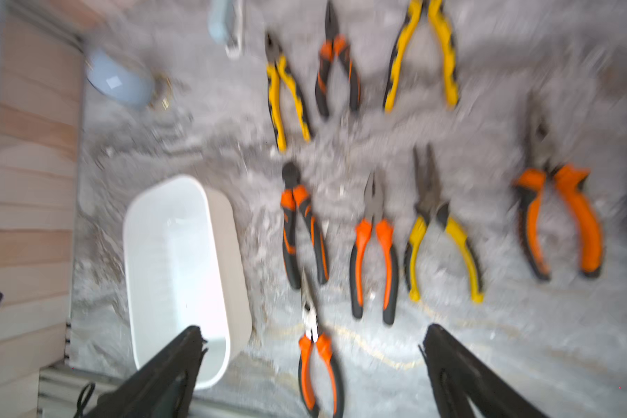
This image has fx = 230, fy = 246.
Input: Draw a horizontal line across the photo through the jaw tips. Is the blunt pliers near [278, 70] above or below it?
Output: above
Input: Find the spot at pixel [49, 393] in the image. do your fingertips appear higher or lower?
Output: higher
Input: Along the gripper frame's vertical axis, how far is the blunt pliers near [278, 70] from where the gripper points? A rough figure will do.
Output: up by 10 centimeters
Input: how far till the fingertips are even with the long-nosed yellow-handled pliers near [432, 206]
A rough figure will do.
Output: 17 centimeters
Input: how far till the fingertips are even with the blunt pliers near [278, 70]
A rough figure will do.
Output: 32 centimeters
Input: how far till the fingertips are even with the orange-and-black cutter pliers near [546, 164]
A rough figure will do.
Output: 15 centimeters
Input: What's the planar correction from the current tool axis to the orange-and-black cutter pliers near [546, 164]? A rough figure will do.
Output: right by 21 centimeters, up by 2 centimeters
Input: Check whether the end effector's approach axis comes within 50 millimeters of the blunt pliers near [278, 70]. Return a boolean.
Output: false
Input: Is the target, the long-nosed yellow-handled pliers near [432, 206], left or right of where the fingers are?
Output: right
